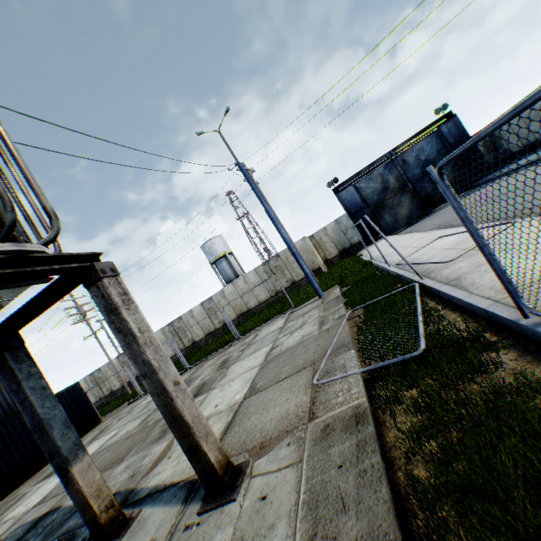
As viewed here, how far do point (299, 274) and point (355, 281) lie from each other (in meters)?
10.4

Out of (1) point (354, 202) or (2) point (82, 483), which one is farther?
(1) point (354, 202)

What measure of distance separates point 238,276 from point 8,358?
39112 mm

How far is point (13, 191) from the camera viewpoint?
400cm

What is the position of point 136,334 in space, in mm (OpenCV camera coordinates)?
(-1752, 835, 3537)

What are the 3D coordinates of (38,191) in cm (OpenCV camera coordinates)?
(-286, -97, 334)

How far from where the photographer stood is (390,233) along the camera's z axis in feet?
78.7

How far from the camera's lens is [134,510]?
4.34 meters

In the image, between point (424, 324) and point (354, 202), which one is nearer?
point (424, 324)

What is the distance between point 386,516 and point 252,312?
21.8 meters

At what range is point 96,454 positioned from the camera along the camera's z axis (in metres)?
9.74

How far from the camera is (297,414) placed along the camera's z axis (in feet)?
14.2

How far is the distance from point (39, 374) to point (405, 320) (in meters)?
6.44

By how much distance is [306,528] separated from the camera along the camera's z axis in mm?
2412

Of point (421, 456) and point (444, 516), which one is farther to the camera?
point (421, 456)

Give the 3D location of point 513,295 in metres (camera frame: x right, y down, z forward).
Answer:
(2.91, 0.30, 3.23)

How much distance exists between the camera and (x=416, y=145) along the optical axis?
2292cm

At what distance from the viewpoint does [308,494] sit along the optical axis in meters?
2.75

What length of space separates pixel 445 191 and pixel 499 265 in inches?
42.1

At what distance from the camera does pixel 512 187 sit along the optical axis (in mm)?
12523

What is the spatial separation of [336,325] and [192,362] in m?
13.1

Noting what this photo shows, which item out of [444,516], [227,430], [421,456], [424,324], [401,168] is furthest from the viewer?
[401,168]

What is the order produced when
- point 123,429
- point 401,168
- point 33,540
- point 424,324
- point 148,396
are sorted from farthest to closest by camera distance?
1. point 401,168
2. point 148,396
3. point 123,429
4. point 33,540
5. point 424,324
